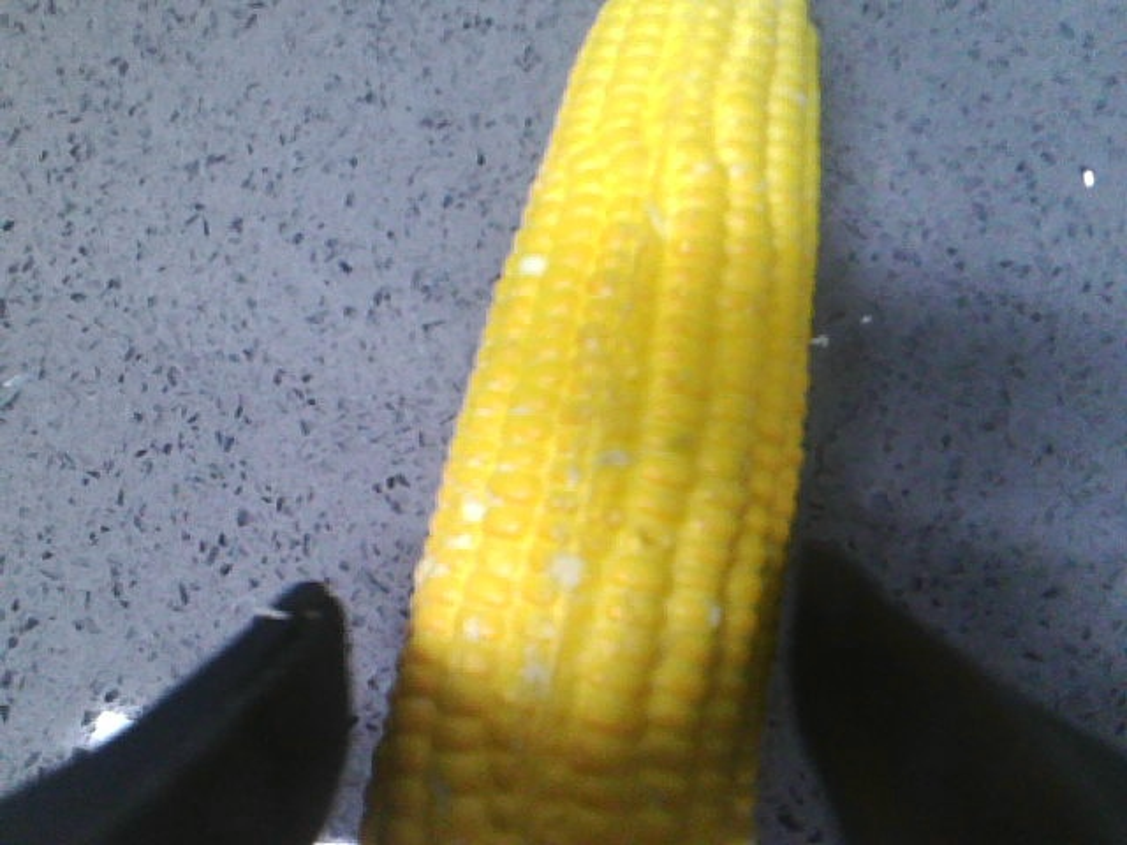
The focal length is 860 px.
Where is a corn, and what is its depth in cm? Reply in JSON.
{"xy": [576, 703], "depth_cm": 10.4}
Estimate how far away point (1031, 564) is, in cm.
14.6
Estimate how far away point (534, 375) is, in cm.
11.4
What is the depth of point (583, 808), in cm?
10.1
